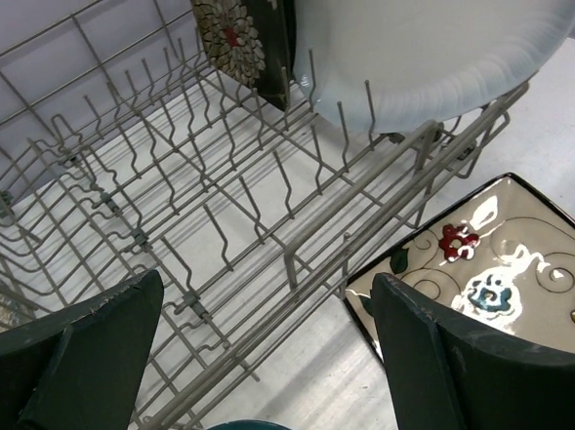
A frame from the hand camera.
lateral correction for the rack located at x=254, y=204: Left.
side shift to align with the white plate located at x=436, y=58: 15 cm right.
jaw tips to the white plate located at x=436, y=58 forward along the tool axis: 27 cm.
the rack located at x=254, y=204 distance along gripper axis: 24 cm.
